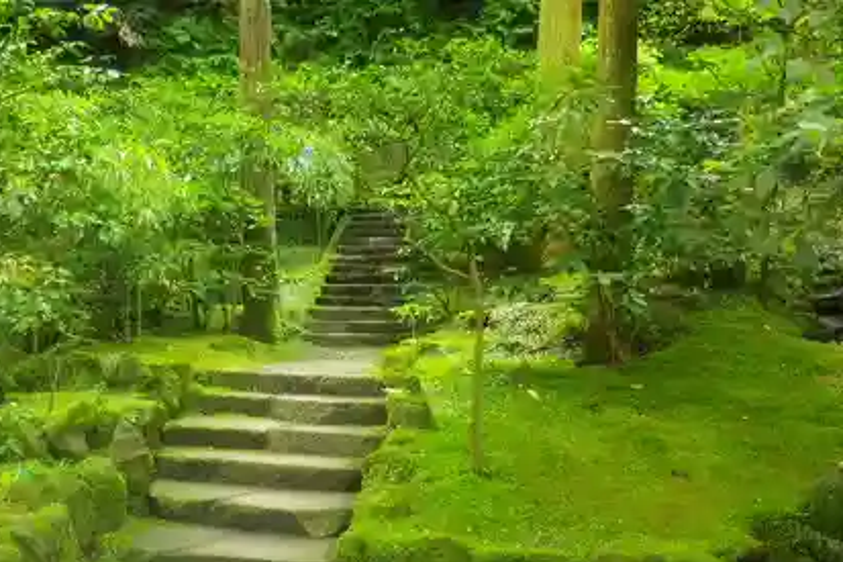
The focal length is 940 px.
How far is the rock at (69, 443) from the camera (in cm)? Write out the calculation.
Edges: (49, 443), (87, 443)
True span ≈ 26.3 cm
Apparent span = 87 - 49 = 38 px
Depth = focal length · true span / apparent span = 940 · 26.3 / 38 = 650.6 cm
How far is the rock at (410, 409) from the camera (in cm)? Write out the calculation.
Edges: (387, 409), (431, 409)
True span ≈ 31.7 cm
Apparent span = 431 - 387 = 44 px
Depth = focal length · true span / apparent span = 940 · 31.7 / 44 = 677.2 cm
